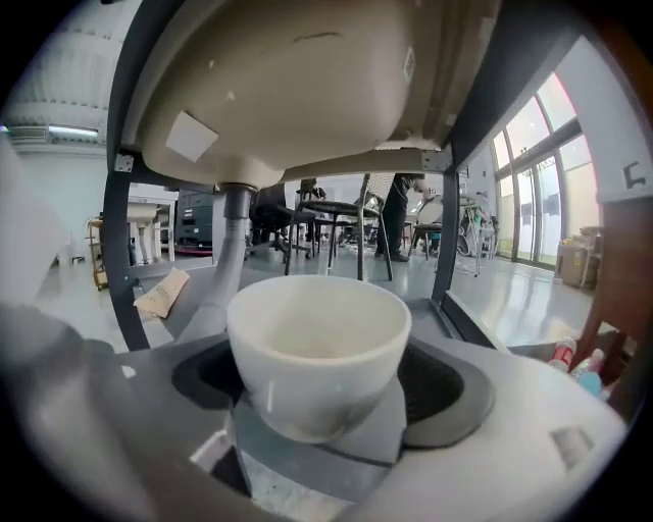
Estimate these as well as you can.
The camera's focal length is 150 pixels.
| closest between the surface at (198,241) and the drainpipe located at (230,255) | drainpipe located at (230,255) |
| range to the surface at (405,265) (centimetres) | 135.9 |
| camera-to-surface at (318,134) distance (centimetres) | 15.1 |
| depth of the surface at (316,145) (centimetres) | 17.2 |
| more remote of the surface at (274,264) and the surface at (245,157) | surface at (274,264) |
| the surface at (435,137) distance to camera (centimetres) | 21.8 |
